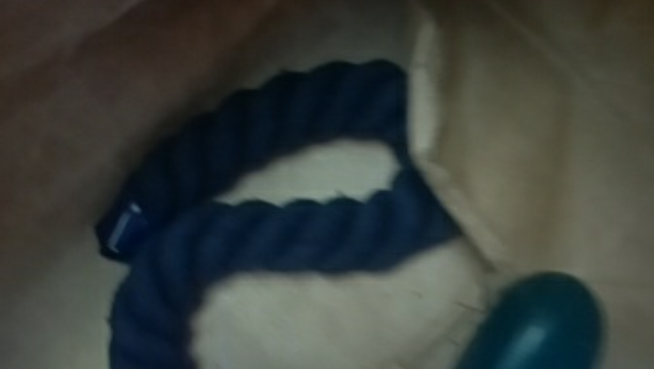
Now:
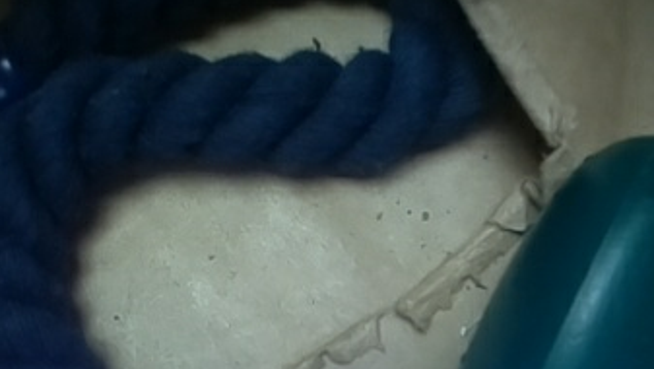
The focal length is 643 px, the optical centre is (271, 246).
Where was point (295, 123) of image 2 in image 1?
[329, 250]
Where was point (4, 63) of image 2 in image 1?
[136, 209]
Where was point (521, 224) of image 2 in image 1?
[477, 305]
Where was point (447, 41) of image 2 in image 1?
[429, 188]
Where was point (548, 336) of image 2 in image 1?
out of view
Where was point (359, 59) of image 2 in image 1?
[370, 203]
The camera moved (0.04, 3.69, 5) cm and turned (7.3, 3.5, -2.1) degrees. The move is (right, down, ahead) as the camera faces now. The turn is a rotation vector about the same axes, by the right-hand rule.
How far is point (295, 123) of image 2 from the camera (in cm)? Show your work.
Match in image 1: (329, 250)
Lens distortion: small
Corrected for the turn = (329, 250) rotated by (-7.3, -3.5, 2.1) degrees = (288, 334)
Parallax in y = 334 - 123 = 211 px
Pixels from centre = 334 - 246 = 88 px
Depth = (focal length * move down - pixels from centre * move ahead) / parallax = (643 * 3.69 - 88 * 5) / 211 = (2372.67 - 440) / 211 = 1932.67 / 211 = 9.2 cm
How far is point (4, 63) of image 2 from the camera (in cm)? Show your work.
Match in image 1: (136, 209)
Lens distortion: small
Corrected for the turn = (136, 209) rotated by (-7.3, -3.5, 2.1) degrees = (94, 285)
Parallax in y = 285 - 63 = 222 px
Pixels from centre = 285 - 246 = 39 px
Depth = (focal length * move down - pixels from centre * move ahead) / parallax = (643 * 3.69 - 39 * 5) / 222 = (2372.67 - 195) / 222 = 2177.67 / 222 = 9.8 cm
